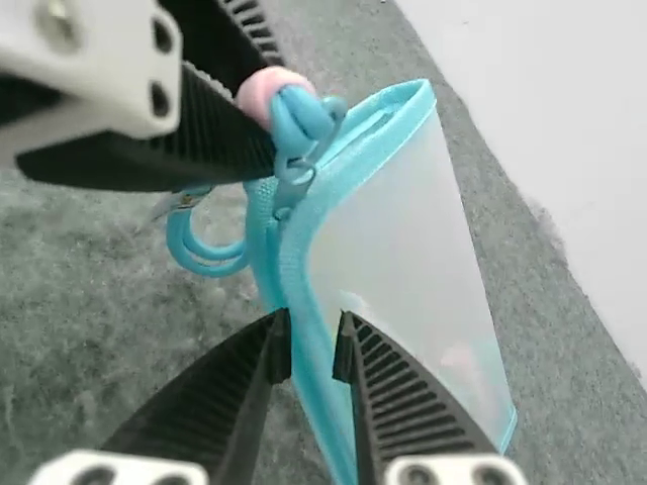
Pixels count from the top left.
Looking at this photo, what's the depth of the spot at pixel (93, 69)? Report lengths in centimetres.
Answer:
6.8 cm from the camera.
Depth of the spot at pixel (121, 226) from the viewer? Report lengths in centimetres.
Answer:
Looks like 22.8 cm.
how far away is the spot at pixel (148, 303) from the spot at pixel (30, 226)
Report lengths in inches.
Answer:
~2.5 in
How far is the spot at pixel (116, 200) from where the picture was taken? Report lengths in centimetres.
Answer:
23.3 cm, roughly.
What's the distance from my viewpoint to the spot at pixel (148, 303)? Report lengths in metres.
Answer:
Depth: 0.216 m.
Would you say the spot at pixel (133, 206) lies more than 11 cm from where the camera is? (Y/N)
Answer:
Y
